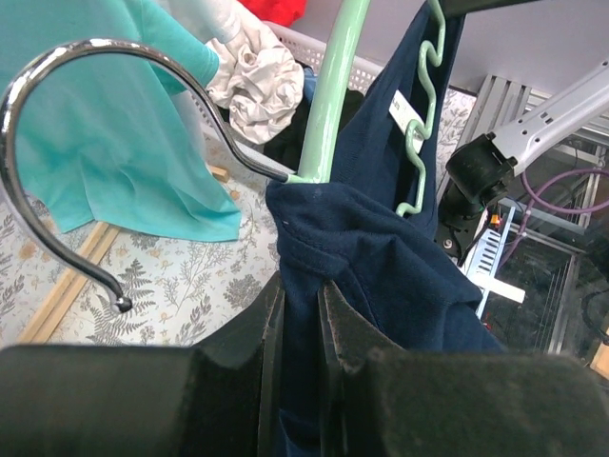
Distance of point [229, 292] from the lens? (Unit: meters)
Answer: Around 0.590m.
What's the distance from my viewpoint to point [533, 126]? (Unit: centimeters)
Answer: Around 47.9cm.
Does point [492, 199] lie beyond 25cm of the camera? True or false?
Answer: True.
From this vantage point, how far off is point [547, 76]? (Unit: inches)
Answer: Around 28.1in.
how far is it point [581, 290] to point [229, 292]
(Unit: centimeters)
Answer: Around 71.9cm.
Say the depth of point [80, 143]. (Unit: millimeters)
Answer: Around 585mm.
